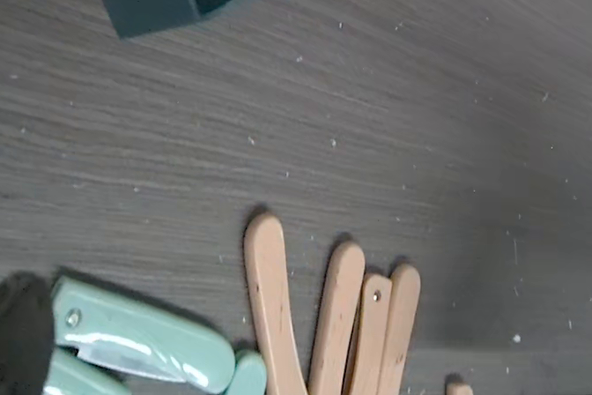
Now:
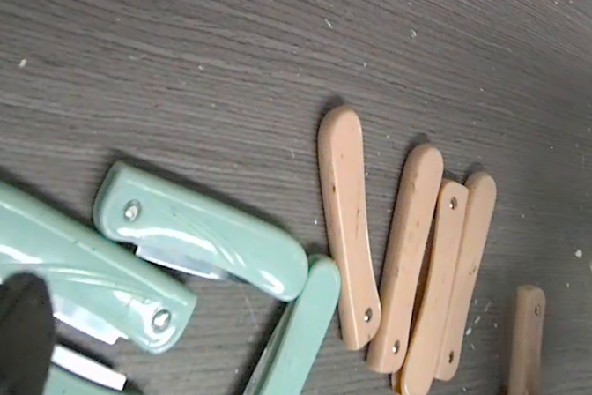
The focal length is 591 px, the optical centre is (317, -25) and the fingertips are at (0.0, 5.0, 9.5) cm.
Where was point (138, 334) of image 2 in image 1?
out of view
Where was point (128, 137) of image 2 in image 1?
[72, 254]
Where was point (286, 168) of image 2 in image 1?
[215, 273]
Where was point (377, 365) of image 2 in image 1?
out of view
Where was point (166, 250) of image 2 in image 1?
[104, 352]
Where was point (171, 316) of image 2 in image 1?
out of view
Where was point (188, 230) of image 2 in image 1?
[123, 333]
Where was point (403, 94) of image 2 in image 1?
[326, 198]
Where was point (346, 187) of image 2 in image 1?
[270, 286]
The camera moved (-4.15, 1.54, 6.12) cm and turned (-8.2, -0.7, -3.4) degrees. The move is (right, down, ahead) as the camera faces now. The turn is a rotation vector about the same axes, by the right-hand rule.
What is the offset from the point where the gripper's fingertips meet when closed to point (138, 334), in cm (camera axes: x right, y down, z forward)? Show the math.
In image 1: out of view, so can't triangulate
Estimated depth ≈ 20.1 cm
Right of the camera ≈ -6.1 cm
Down from the camera ≈ 11.5 cm
Offset = (right, down, depth) - fingertips = (-6.1, 11.5, 20.1) - (0.0, 5.0, 9.5) = (-6.1, 6.5, 10.6) cm
Would closing now pinch that exact spot? no
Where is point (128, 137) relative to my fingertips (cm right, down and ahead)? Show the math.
In image 1: (72, 254)
Lens distortion: small
Without the rotation = (72, 254) rotated by (8.2, 0.7, 3.4) degrees = (80, 142)
Parallax in x = 80 - 128 = -48 px
Pixels from centre = 80 - 317 = -237 px
Depth = (focal length × move right - pixels from centre × move ahead) / parallax = (591 × (-4.15) - (-237) × 6.12) / (-48) = (-2452.65 - (-1450.44)) / (-48) = -1002.21 / (-48) = 20.9 cm
Right of the camera ≈ -6.7 cm
Down from the camera ≈ 5.4 cm
Offset = (right, down, depth) - fingertips = (-6.7, 5.4, 20.9) - (0.0, 5.0, 9.5) = (-6.7, 0.4, 11.4) cm
Would closing now pinch that exact spot? no
